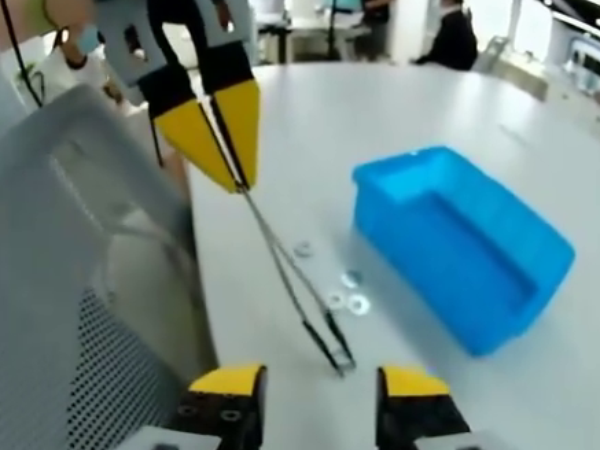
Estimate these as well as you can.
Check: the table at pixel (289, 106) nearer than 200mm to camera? No
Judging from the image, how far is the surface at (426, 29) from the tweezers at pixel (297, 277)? About 3991mm
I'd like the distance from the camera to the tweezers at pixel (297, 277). About 211mm
